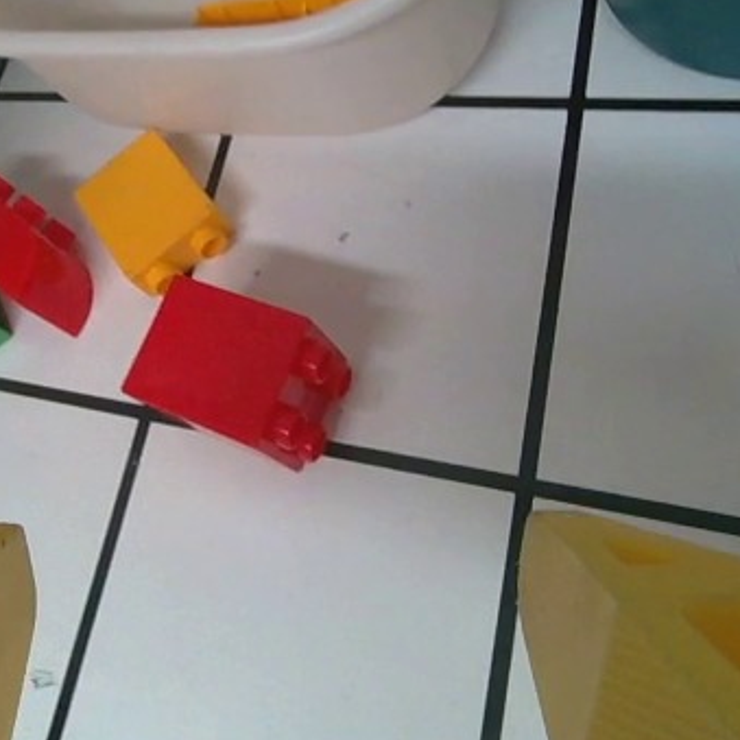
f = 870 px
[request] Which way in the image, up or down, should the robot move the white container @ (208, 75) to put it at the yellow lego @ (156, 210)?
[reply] down
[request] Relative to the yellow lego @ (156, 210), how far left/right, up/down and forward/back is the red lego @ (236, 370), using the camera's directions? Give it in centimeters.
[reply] 2.4 cm to the right, 3.8 cm down, 4.7 cm back
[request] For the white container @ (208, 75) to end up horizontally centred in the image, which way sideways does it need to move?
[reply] right
